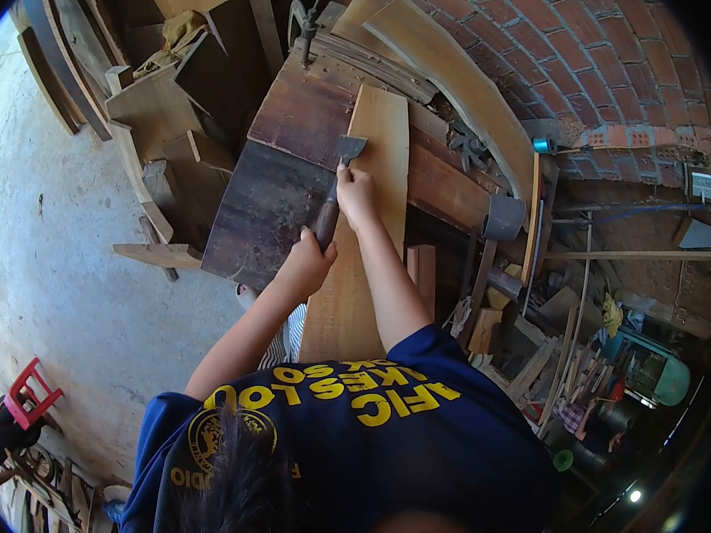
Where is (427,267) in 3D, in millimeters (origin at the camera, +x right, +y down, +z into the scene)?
(154, 2, 573)

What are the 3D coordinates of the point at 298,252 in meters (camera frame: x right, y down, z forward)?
(-0.084, -0.021, 0.397)

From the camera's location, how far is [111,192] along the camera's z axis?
0.906 meters

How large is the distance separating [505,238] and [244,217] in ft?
1.993

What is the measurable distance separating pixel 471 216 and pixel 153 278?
4.448 ft

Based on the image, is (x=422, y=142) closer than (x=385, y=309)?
No

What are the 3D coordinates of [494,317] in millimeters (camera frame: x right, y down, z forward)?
(383, 138, 673)

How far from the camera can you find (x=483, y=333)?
2.237 ft

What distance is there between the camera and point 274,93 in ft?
1.401

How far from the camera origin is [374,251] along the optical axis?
402mm

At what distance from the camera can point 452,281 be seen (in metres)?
0.671

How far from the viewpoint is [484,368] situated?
5.470 feet

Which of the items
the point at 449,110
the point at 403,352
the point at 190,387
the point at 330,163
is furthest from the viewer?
the point at 449,110

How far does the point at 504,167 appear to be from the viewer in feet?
1.784

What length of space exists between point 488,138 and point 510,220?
0.206 m

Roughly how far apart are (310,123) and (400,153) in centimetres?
18.5

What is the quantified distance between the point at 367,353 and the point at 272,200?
40.0cm

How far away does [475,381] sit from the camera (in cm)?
28.4

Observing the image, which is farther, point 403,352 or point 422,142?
point 422,142

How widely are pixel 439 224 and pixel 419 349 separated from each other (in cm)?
38.3

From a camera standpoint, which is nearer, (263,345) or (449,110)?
(263,345)

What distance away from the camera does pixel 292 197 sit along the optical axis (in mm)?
501

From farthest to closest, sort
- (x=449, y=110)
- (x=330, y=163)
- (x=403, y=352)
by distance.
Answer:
1. (x=449, y=110)
2. (x=330, y=163)
3. (x=403, y=352)
